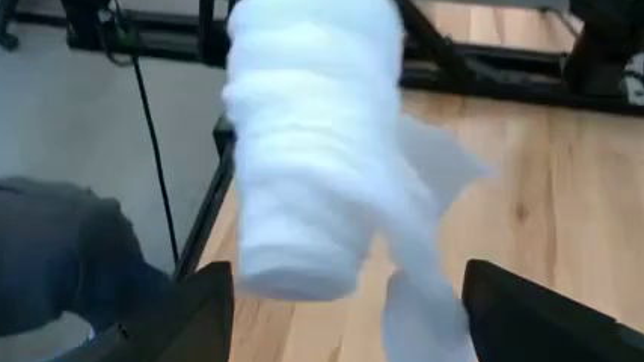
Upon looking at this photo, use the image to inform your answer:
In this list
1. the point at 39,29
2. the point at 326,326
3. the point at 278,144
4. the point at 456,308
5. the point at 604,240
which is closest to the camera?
the point at 278,144

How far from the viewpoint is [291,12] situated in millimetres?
97

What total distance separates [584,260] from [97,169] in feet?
4.490

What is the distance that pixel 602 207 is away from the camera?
471mm

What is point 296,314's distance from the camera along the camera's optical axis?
40.8 cm

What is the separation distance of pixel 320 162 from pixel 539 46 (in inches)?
24.46

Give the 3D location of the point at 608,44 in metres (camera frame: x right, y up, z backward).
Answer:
(0.286, 0.136, -0.501)

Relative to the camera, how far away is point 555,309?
0.080 meters

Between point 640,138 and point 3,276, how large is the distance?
71.6 centimetres

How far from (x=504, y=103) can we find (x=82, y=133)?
1.386 meters

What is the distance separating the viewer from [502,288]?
3.53 inches

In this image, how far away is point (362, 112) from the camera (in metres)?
0.092

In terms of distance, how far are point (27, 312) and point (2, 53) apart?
163.5cm

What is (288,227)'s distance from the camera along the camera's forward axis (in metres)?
0.086

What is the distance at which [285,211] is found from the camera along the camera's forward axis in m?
0.087

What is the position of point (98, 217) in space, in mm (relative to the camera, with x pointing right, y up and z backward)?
(-280, -46, -602)

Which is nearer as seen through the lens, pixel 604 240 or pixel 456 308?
pixel 456 308

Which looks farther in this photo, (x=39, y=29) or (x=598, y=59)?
(x=39, y=29)

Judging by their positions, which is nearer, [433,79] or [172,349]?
[172,349]

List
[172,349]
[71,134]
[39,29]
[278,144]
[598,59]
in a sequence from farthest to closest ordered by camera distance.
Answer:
[39,29] > [71,134] > [598,59] > [278,144] > [172,349]

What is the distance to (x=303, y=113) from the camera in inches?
3.54

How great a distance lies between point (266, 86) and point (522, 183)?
451 mm

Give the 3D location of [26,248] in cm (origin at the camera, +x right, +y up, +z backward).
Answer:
(-34.2, -7.8, -55.0)
